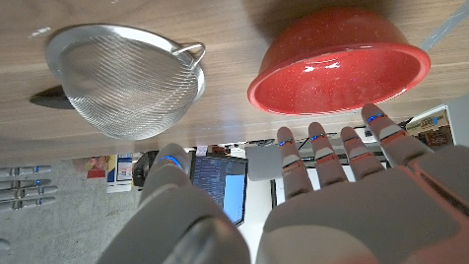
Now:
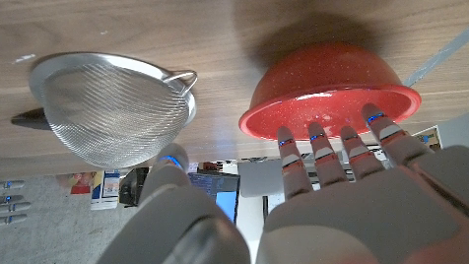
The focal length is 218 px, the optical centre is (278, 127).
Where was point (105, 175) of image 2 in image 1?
[119, 160]
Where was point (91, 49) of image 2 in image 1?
[102, 21]
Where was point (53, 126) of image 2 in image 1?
[72, 99]
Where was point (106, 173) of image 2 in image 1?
[120, 158]
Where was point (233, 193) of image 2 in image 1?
[241, 177]
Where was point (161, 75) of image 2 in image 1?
[170, 47]
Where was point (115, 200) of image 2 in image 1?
[129, 183]
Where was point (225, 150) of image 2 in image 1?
[232, 131]
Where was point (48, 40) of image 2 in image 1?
[62, 12]
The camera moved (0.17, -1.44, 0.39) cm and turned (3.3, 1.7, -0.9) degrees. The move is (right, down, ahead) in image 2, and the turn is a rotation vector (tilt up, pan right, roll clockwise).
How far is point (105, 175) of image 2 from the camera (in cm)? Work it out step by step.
In image 1: (119, 160)
Lens distortion: small
With the camera's turn undone = (119, 160) rotated by (-3.3, -1.7, 0.9) degrees = (107, 171)
Parallax in y = 171 - 175 = -4 px, too small to triangulate
Depth by eye ~ 110.1 cm
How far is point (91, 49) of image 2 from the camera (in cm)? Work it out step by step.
In image 1: (102, 21)
Lens distortion: small, but non-square pixels can throw off triangulation
Depth by eye ~ 17.2 cm
